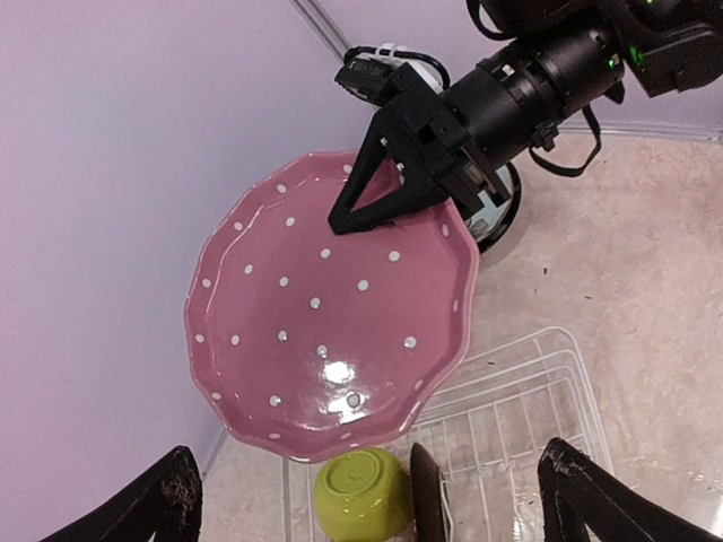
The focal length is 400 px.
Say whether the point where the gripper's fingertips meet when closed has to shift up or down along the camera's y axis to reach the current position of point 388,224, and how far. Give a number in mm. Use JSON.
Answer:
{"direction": "up", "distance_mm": 78}

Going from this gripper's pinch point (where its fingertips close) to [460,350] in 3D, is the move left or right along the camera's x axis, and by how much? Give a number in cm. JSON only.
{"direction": "right", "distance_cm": 4.7}

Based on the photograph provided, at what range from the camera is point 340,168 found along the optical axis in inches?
10.28

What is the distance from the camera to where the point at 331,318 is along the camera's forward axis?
0.23m

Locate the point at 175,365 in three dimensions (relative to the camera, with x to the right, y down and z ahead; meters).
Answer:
(-0.290, 0.145, 0.561)

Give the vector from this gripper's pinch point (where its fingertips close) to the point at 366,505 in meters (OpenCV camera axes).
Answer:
(0.002, 0.159, 0.223)

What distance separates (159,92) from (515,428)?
619 millimetres

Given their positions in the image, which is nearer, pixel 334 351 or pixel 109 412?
pixel 334 351

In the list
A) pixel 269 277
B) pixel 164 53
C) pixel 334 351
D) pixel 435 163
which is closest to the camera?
pixel 435 163

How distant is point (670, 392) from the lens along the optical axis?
30.1 centimetres

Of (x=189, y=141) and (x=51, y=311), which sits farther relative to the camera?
(x=189, y=141)

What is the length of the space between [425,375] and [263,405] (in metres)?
0.10

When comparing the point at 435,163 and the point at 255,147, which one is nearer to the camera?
the point at 435,163

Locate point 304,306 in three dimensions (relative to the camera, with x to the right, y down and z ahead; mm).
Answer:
(-35, 21, 234)

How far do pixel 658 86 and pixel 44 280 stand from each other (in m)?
0.63

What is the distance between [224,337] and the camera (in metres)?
0.25

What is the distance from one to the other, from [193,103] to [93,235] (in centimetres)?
23.8

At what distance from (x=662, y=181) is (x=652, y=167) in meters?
0.03

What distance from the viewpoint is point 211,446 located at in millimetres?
624

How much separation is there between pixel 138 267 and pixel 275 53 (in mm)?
409

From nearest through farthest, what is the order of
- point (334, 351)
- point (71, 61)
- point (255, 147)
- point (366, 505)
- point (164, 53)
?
point (334, 351), point (366, 505), point (71, 61), point (164, 53), point (255, 147)

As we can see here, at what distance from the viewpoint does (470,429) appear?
1.332 ft

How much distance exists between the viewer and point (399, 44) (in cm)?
62.9

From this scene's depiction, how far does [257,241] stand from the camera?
269 mm

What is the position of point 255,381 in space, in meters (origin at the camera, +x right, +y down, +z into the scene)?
(-0.065, 0.067, 0.231)

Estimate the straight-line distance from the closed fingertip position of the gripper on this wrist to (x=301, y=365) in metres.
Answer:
0.14

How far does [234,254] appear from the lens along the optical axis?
0.895 feet
